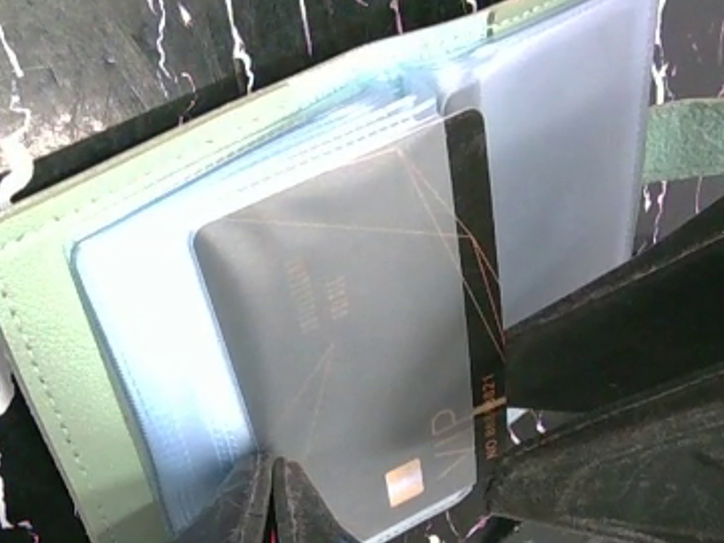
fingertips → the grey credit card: 40 mm
